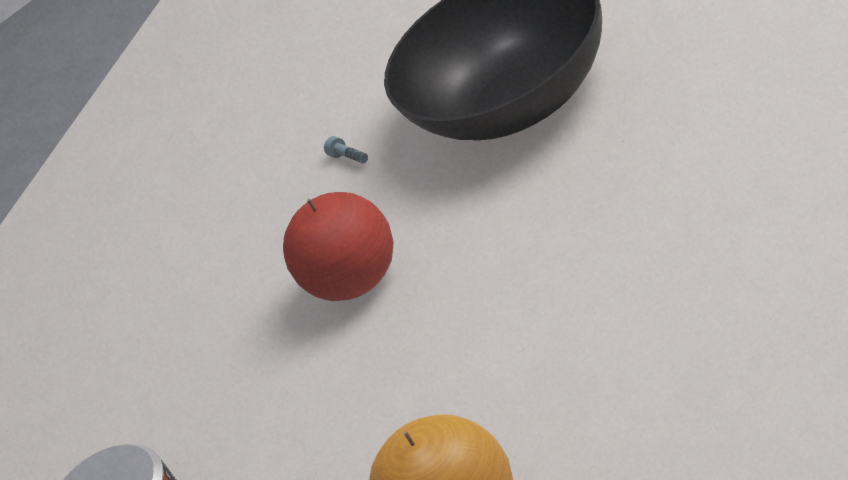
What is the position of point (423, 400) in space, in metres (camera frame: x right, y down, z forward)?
(0.000, 0.100, 1.255)

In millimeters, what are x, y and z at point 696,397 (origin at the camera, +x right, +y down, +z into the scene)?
(157, 91, 1155)

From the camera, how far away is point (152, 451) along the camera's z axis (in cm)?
128.2

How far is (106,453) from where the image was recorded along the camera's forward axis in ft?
4.251

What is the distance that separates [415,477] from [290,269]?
27.4cm

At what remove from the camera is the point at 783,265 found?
1.202 m

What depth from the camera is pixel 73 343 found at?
146.4 centimetres

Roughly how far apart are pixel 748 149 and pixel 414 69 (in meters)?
0.283

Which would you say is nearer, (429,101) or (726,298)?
(726,298)

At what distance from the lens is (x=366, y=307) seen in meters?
1.346

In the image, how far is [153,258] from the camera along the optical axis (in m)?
1.498

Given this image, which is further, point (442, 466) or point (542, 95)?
point (542, 95)

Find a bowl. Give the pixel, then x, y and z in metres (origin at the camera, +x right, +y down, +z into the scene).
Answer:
(492, 64), at (0.050, -0.129, 1.478)

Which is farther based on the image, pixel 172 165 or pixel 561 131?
pixel 172 165

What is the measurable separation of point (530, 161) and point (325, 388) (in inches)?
8.62

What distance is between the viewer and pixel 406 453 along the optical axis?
3.647 feet

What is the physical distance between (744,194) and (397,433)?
0.946 feet

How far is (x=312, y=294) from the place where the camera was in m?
1.342
